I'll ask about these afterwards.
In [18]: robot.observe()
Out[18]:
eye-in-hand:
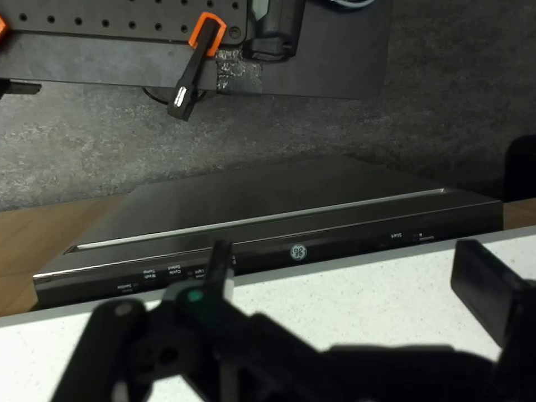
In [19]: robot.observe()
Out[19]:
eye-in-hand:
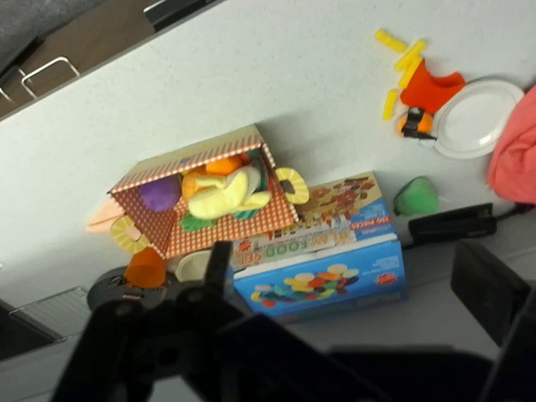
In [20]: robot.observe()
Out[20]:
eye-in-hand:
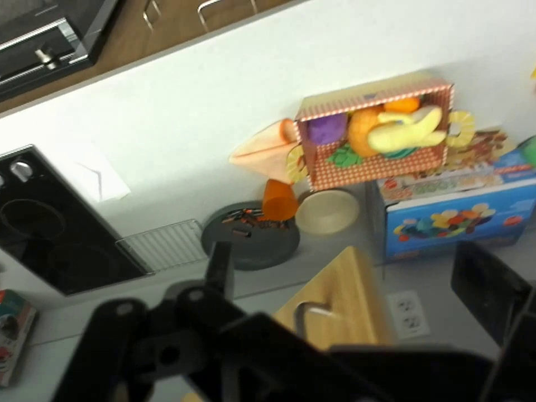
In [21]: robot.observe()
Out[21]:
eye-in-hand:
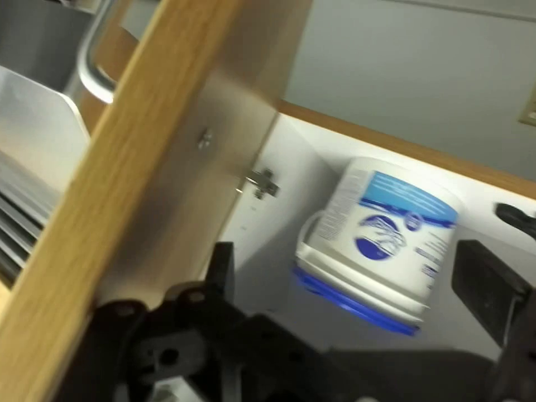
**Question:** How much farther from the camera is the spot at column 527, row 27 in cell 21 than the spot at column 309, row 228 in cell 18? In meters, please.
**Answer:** 0.239 meters

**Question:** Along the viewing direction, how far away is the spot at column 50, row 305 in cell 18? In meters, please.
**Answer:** 0.499 meters

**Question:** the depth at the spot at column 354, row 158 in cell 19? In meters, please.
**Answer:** 0.749 meters

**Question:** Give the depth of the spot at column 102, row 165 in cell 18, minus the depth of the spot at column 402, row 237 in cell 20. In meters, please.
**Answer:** 0.520 meters

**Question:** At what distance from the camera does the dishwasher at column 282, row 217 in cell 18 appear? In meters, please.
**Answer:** 0.625 meters

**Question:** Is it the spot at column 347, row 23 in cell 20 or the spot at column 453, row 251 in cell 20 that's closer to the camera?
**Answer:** The spot at column 347, row 23 in cell 20

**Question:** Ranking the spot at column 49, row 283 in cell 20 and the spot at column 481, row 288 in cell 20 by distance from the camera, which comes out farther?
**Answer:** The spot at column 49, row 283 in cell 20

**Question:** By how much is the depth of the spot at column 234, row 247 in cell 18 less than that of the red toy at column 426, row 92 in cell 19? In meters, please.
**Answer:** 0.120 meters

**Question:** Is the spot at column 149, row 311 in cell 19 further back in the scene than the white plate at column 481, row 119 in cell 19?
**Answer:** No

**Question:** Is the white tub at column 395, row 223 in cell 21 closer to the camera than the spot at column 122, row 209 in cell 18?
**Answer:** Yes

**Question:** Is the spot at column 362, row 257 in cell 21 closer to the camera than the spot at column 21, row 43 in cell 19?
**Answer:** Yes

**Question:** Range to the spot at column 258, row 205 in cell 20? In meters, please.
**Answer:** 0.998 meters

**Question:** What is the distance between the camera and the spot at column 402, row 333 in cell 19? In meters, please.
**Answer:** 0.790 meters

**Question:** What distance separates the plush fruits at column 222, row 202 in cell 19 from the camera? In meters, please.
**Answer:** 0.609 meters

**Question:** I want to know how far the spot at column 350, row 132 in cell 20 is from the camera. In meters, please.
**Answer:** 0.777 meters

